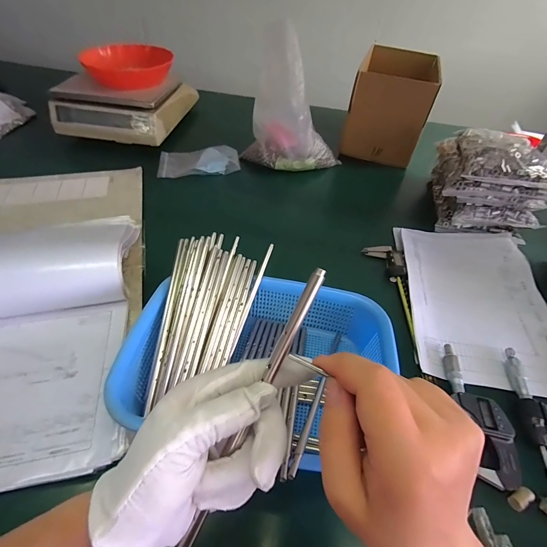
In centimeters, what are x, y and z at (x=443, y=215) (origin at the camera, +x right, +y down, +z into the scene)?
(33.1, -11.4, 63.4)

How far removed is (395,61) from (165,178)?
64.9 centimetres

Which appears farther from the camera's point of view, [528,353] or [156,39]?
[156,39]

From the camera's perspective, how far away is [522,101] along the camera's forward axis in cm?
88.5

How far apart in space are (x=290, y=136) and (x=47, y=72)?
2.922 ft

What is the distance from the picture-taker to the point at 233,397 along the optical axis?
0.188 meters

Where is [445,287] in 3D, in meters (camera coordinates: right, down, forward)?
(0.276, 0.023, 0.525)

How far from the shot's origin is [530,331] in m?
0.468

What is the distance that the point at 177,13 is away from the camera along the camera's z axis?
1594 millimetres

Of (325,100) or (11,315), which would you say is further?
(325,100)

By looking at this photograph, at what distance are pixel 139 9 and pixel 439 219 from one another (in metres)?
1.750

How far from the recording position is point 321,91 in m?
1.749

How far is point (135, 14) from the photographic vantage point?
156.0cm

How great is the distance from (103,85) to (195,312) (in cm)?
67.2

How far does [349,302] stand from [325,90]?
1668 millimetres

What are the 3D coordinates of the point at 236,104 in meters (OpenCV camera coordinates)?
(-0.117, -0.531, 1.028)

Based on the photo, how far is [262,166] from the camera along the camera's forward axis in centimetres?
75.7

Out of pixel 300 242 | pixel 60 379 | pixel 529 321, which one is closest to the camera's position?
pixel 60 379

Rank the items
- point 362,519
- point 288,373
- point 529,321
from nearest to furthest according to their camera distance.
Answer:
1. point 362,519
2. point 288,373
3. point 529,321

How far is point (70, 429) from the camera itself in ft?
1.110

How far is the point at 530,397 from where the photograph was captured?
387 millimetres

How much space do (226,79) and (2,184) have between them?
156.7 centimetres
